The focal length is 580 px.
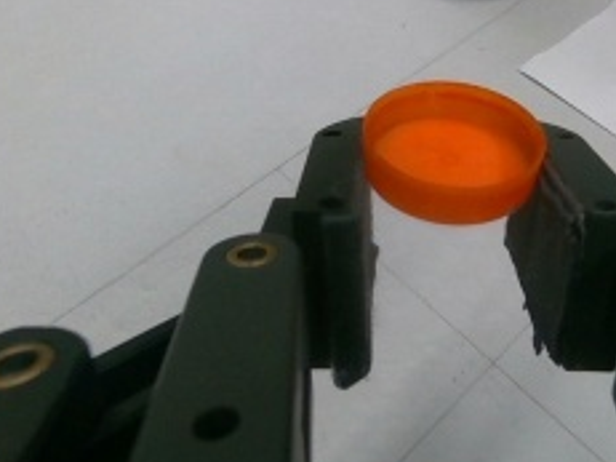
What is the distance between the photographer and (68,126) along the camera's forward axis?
21.3 centimetres

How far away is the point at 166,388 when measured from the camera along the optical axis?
60 mm

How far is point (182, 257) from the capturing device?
0.18 meters

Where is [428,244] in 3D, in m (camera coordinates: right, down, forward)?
(0.037, 0.004, 0.173)

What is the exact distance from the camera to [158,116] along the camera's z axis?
0.21m

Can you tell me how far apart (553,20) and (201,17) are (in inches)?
5.62

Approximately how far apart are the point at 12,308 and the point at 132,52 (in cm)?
10.7

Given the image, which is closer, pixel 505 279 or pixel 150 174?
pixel 505 279

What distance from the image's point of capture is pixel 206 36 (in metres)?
0.23

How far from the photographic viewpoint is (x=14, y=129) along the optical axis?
0.703 feet

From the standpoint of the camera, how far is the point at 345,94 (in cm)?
21.1

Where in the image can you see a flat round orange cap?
(452, 153)

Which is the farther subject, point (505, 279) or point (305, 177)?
point (505, 279)

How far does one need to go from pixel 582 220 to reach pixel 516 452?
0.09m

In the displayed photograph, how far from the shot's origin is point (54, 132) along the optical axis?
21.2 cm

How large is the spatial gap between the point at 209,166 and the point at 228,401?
147 millimetres

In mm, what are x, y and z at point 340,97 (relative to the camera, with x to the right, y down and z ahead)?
(12, -48, 210)
